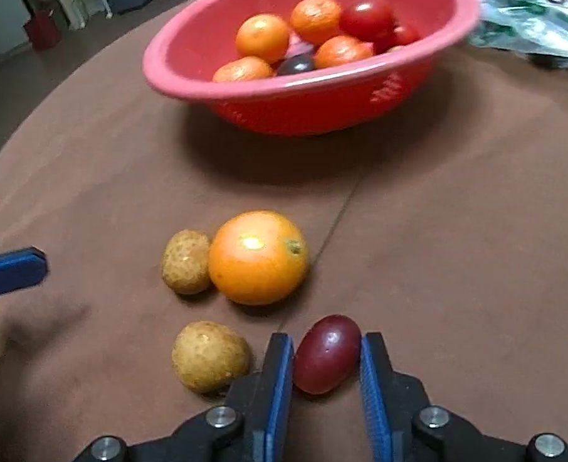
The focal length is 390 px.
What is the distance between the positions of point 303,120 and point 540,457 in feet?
0.529

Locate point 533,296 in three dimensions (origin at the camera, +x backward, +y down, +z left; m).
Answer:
(-0.124, 0.025, -0.096)

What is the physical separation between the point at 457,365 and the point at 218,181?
0.146 m

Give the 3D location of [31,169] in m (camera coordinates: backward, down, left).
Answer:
(-0.280, -0.055, 0.222)

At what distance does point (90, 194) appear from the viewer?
0.751ft

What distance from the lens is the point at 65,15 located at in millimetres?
2292

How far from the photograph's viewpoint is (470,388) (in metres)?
0.113

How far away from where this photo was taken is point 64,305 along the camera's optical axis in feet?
0.593

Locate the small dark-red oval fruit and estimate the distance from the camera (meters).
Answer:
(327, 362), 0.114 meters

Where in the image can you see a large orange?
(257,257)

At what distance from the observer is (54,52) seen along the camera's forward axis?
218.3 centimetres

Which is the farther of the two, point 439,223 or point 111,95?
point 111,95

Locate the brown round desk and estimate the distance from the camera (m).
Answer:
[543, 289], 0.124 m

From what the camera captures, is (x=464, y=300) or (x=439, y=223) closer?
(x=464, y=300)

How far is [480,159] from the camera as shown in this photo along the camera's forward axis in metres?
0.168

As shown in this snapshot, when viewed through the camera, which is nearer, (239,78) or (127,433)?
(127,433)

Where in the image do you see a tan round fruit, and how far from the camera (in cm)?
(209,355), 12.3 cm

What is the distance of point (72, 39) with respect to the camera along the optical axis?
221.6cm

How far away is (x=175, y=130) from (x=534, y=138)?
217 mm

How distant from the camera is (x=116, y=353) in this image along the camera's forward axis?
15.6 cm

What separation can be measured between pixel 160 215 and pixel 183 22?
13.5cm
